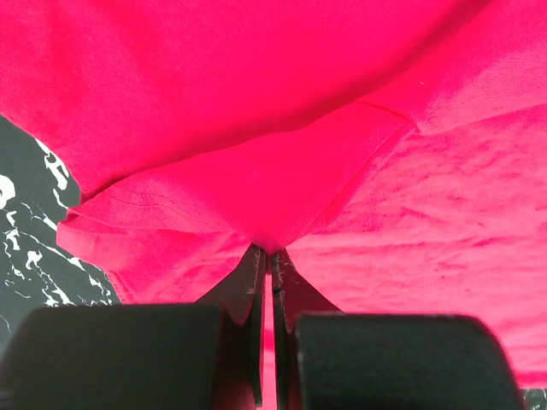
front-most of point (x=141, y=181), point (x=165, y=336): Point (x=165, y=336).
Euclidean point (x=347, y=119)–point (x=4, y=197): 23.5 cm.
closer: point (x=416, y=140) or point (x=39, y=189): Point (x=416, y=140).
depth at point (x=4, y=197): 22.8 cm.
